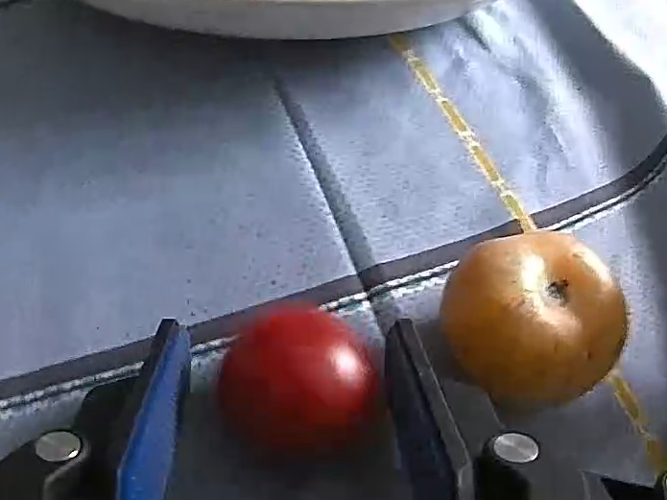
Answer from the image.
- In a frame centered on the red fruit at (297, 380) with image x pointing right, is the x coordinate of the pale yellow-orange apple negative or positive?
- Positive.
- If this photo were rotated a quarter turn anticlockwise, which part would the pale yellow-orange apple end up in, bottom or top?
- Top.
